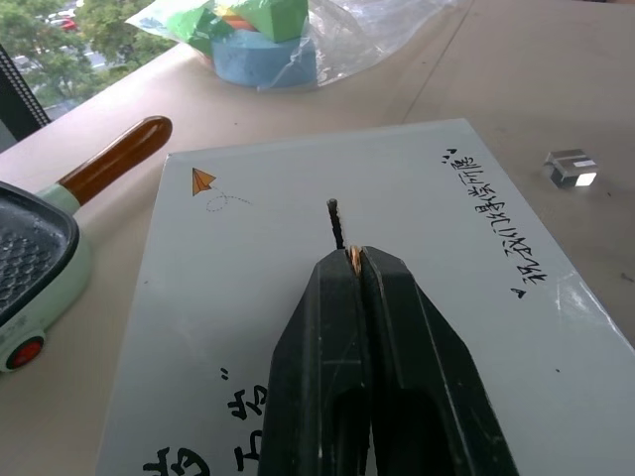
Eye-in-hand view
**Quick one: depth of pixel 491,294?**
approximately 11.0 cm

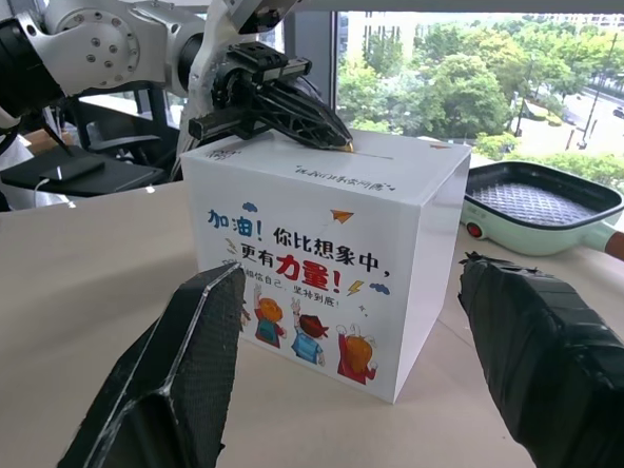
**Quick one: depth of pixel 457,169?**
approximately 26.9 cm

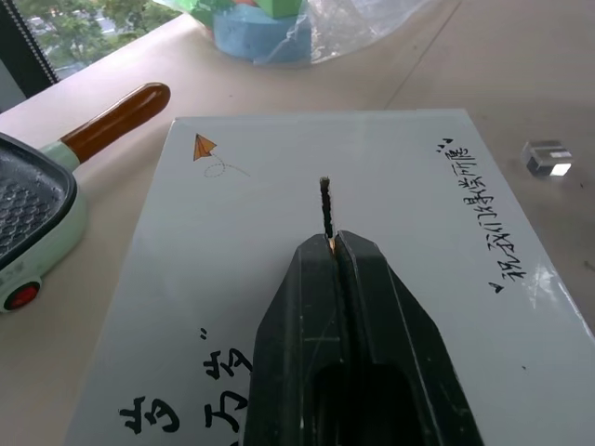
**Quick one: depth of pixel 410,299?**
approximately 6.8 cm

